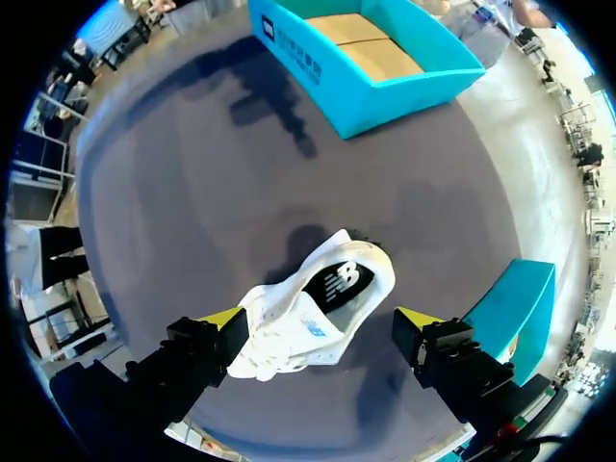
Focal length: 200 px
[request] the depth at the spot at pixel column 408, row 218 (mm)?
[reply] roughly 305 mm
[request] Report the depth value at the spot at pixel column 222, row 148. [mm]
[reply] roughly 273 mm
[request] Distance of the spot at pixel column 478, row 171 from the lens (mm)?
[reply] roughly 322 mm
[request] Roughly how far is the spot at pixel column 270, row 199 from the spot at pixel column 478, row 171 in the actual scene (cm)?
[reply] roughly 42.2 cm
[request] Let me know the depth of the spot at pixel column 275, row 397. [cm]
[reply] roughly 29.1 cm
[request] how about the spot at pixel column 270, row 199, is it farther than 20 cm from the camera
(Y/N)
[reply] Y
